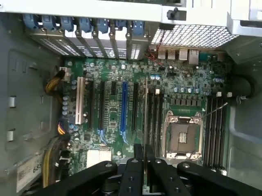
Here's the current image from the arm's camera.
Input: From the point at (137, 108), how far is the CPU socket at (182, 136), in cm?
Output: 10.2
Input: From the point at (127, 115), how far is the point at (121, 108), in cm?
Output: 2.0
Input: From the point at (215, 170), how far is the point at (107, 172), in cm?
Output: 28.9
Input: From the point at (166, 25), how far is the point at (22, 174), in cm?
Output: 25.1
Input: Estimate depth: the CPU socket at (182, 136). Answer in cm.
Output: 30.9
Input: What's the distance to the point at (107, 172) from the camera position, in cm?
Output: 9.3
